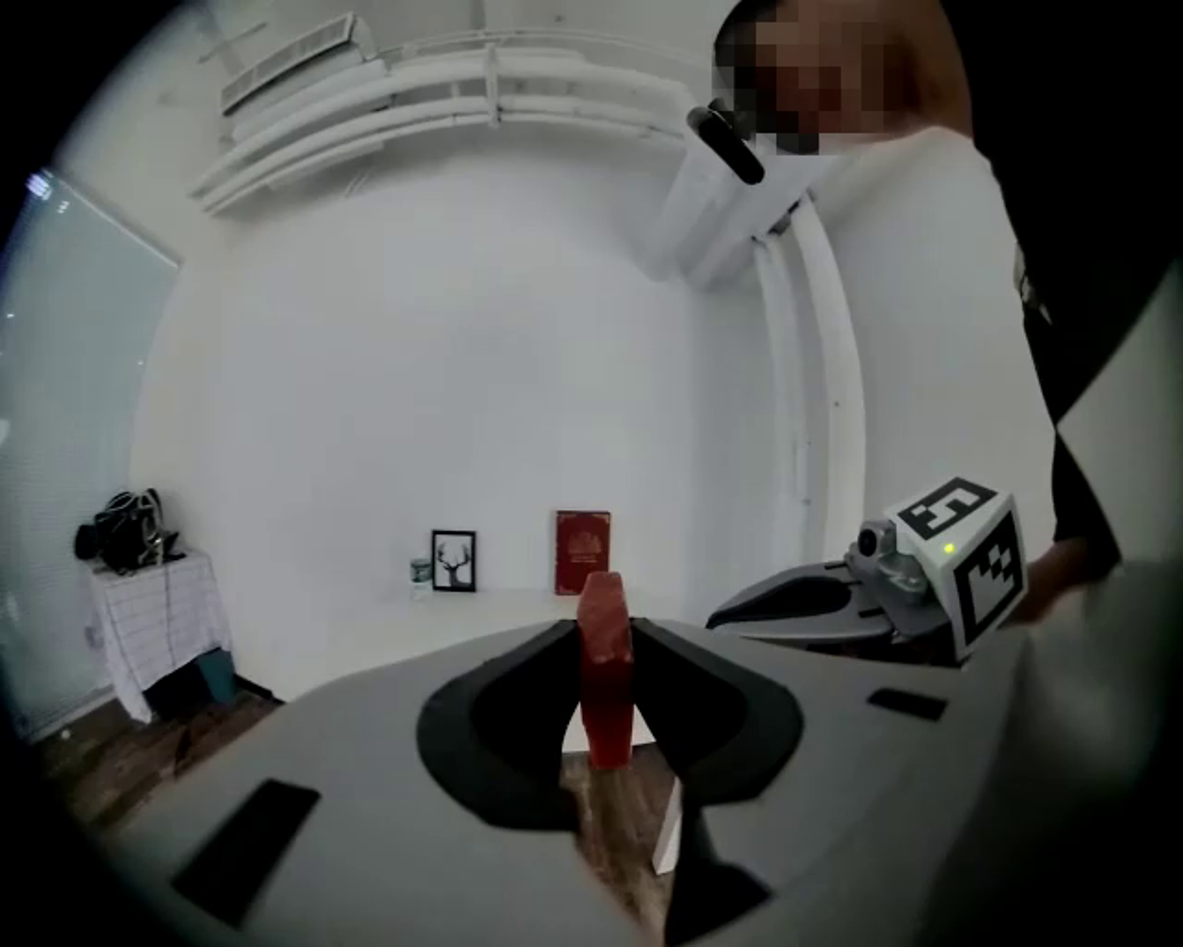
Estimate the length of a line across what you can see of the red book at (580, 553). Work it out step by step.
Real size: about 17.4 cm
Endpoints: (555, 553), (609, 553)
Apparent size = 609 - 555 = 54 px
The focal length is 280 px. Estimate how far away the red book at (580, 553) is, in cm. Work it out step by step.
Depth = focal length * real size / apparent size = 280 * 17.4 / 54 = 90.2 cm
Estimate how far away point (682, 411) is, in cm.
100.5
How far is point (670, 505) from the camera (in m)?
0.99
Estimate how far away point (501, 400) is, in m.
0.91
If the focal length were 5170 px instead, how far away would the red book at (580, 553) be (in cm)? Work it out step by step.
Depth = focal length * real size / apparent size = 5170 * 17.4 / 54 = 1665.9 cm
